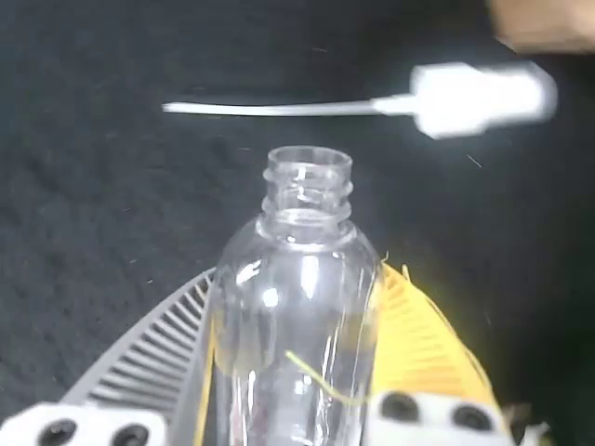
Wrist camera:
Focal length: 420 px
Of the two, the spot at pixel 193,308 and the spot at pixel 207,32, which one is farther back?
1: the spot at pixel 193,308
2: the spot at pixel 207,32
2
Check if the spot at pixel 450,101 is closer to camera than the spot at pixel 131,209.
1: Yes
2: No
1
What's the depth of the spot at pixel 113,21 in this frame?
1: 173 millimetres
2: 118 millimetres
1
